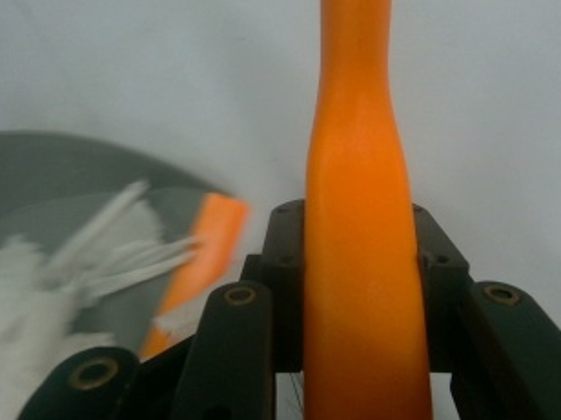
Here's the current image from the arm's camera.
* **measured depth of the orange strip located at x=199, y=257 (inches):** 6.1
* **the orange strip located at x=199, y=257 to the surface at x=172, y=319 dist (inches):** 1.0
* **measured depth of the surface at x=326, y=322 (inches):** 2.9
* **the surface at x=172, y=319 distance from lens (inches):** 6.0
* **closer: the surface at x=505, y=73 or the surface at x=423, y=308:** surface at x=423, y=308
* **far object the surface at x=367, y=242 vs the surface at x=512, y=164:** surface at x=512, y=164
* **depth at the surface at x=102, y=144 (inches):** 7.5
